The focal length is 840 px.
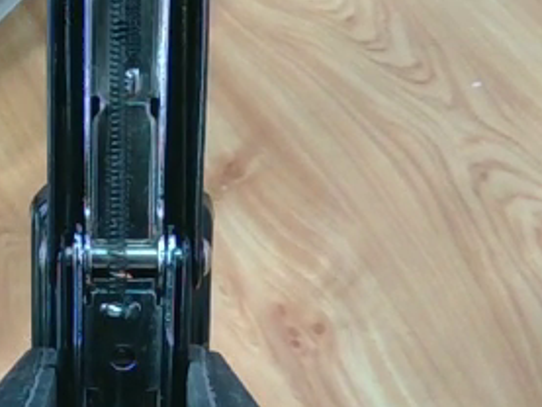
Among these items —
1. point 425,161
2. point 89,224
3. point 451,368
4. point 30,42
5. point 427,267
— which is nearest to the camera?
point 89,224

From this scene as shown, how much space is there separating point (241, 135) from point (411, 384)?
0.486 ft

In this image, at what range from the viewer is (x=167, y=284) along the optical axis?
126 mm

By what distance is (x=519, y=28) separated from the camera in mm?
398

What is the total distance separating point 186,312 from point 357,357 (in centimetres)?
23.0

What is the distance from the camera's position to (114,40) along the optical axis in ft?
0.406

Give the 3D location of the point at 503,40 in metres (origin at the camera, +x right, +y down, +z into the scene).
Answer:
(0.099, -0.070, 0.397)

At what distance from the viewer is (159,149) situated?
12.7 centimetres

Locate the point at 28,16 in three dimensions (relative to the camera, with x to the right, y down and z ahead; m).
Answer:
(-0.150, -0.116, 0.511)

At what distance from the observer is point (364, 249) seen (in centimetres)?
36.9

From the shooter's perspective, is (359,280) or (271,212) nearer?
(359,280)

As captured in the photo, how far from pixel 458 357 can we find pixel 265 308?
0.270 ft

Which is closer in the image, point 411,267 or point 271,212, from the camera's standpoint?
point 411,267

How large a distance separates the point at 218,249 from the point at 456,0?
158 mm

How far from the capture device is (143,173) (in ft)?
0.413

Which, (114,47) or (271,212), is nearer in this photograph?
(114,47)

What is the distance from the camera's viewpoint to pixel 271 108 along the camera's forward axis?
42.0cm

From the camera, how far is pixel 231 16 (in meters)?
0.456

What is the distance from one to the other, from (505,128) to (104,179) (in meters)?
0.282

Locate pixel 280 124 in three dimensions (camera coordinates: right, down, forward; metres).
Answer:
(0.003, -0.037, 0.414)

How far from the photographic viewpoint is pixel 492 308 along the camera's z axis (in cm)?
34.2

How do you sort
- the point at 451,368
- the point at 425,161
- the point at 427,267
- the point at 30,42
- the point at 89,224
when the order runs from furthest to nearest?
the point at 30,42 > the point at 425,161 > the point at 427,267 > the point at 451,368 > the point at 89,224

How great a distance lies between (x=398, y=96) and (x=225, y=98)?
0.085 metres
